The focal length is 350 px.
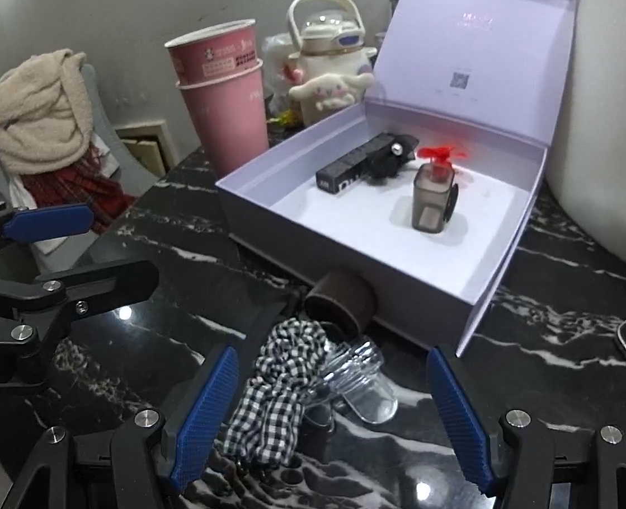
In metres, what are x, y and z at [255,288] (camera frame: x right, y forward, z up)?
(-0.045, 0.267, -0.027)

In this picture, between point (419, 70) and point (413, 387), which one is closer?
point (413, 387)

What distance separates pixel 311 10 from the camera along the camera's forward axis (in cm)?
54.7

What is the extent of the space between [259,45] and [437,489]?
0.780m

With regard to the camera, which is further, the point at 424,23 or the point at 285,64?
the point at 285,64

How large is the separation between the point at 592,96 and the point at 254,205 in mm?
320

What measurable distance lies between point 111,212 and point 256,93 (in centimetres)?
73.3

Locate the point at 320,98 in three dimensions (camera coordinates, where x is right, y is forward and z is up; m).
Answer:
(0.007, 0.372, 0.181)

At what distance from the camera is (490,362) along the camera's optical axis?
7.55 inches

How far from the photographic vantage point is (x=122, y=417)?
195 mm

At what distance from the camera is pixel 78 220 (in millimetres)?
172

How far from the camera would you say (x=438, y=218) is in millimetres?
269

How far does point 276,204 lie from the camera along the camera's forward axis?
338 millimetres

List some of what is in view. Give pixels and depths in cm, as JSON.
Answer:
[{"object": "open lilac cardboard box", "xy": [368, 261], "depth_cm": 19.8}]

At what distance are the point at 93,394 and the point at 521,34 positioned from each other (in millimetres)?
522

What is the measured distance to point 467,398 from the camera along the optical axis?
80mm

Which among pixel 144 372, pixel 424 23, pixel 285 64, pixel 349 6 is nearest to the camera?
pixel 144 372

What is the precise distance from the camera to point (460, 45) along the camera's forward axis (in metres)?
0.307
